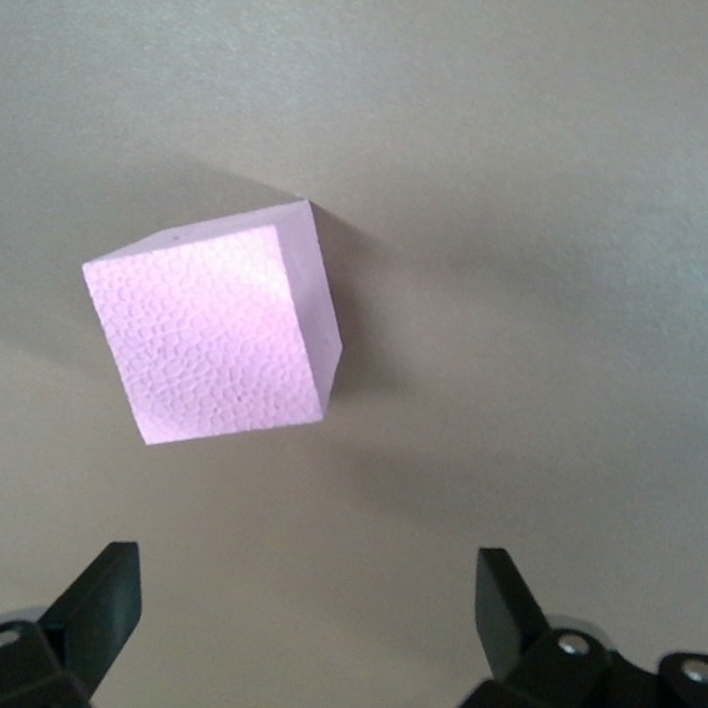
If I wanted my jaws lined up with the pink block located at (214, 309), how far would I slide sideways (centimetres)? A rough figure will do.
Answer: I'd say 3 centimetres left.
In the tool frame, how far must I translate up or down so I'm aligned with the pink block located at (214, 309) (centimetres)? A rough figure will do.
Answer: Shift 8 centimetres up.
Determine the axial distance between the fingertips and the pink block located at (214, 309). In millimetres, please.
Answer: Roughly 8 millimetres ahead of the tips.
